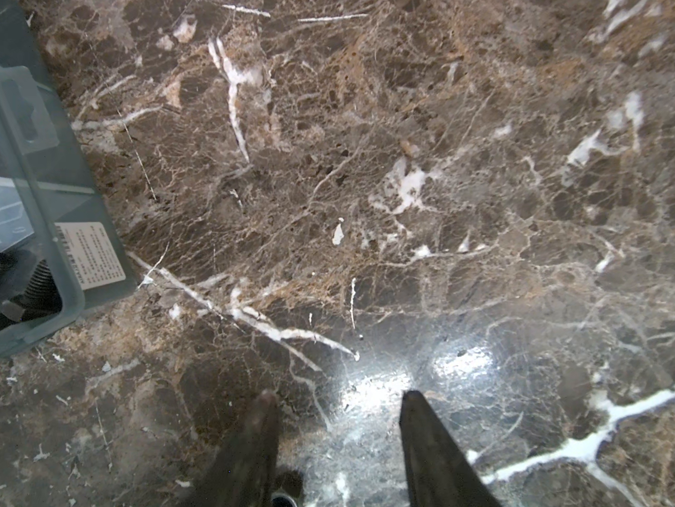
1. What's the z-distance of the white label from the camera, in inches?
6.5in
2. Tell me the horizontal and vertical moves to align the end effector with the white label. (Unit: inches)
Left 5.5in, then up 0.5in
